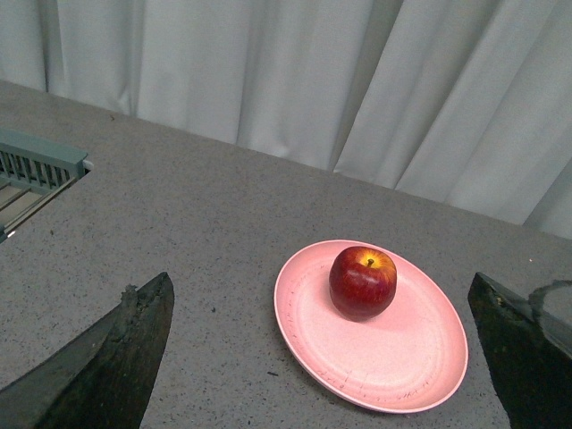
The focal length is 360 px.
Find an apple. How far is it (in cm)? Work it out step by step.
Pixel: (362, 273)
Endpoints: (362, 246), (362, 319)
Size in pixels = 319 - 246 = 73 px
Physical size ≈ 8.2 cm
Distance = focal length * physical size / size in pixels = 360 * 8.2 / 73 = 40.4 cm
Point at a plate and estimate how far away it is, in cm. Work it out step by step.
Pixel: (399, 361)
Endpoints: (296, 253), (444, 400)
Size in pixels = sqrt((444 - 296)^2 + (400 - 253)^2) = 209 px
Physical size ≈ 22.1 cm
Distance = focal length * physical size / size in pixels = 360 * 22.1 / 209 = 38.1 cm
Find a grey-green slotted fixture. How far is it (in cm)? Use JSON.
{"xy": [38, 167], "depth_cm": 57.3}
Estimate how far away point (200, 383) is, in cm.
32.8
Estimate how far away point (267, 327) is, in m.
0.39
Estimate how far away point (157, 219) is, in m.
0.49
